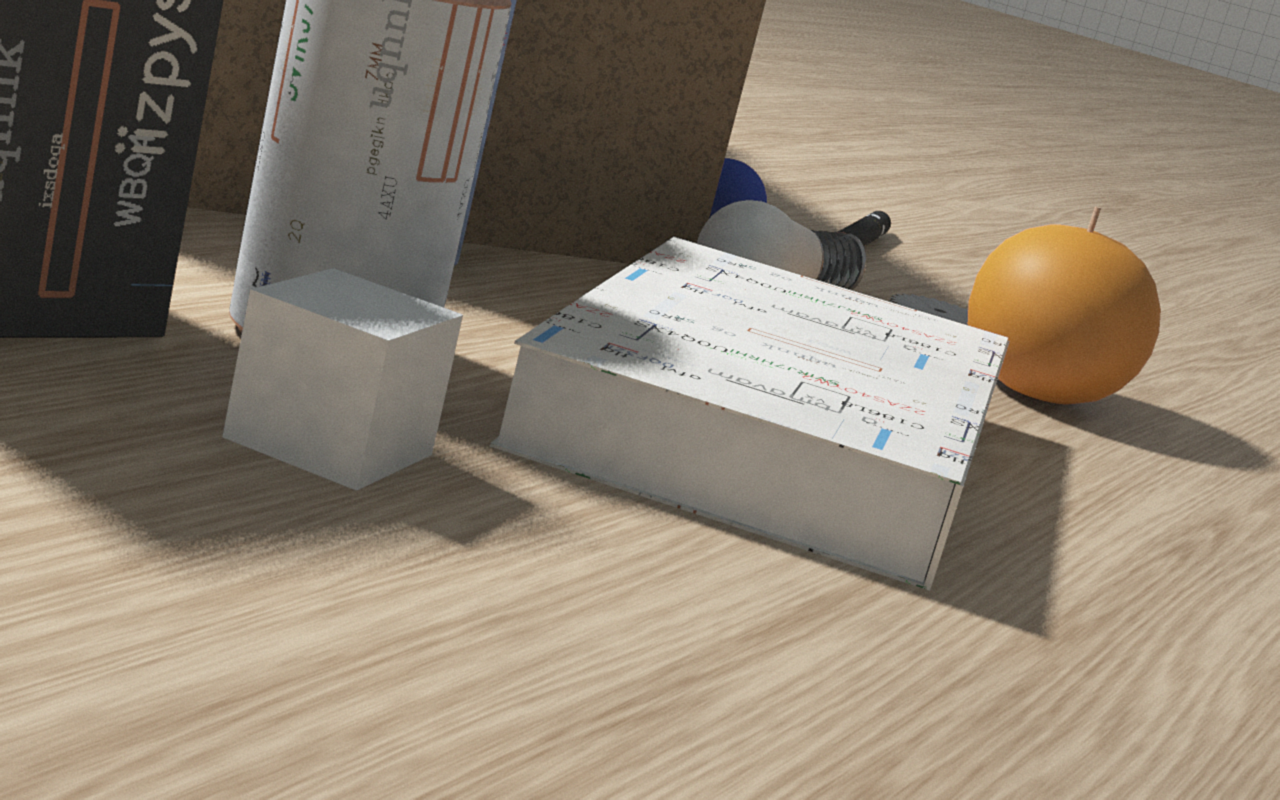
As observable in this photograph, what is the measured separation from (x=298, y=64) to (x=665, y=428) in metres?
0.153

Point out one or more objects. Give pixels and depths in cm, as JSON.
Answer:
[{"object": "book", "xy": [762, 404], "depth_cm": 53.3}]

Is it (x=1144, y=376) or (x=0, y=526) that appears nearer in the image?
(x=0, y=526)

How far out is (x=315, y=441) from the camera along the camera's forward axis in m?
0.488

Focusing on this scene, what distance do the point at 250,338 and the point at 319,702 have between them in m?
0.142

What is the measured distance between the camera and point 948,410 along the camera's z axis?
0.576 m

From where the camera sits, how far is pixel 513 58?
74.3 cm

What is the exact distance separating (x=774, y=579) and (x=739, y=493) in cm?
3.8

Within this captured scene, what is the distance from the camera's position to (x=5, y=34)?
495 mm

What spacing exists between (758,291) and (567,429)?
0.149 m

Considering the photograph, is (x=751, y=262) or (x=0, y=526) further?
(x=751, y=262)

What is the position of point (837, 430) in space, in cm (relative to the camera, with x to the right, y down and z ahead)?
(5.6, 0.9, 52.7)

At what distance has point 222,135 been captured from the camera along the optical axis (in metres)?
0.706

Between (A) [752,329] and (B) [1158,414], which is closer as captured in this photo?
(A) [752,329]

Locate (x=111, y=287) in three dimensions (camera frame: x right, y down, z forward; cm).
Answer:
(-15.4, -3.3, 54.4)

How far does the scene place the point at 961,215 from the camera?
112.8 cm

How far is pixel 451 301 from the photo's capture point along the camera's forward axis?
67.7cm

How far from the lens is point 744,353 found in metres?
0.581
